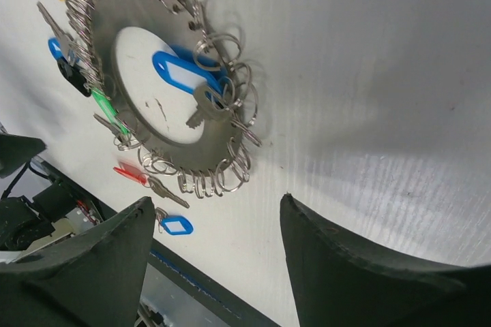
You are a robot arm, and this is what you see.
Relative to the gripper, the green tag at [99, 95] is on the left.
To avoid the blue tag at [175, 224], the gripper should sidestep right.
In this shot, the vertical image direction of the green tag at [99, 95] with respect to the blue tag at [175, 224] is up.
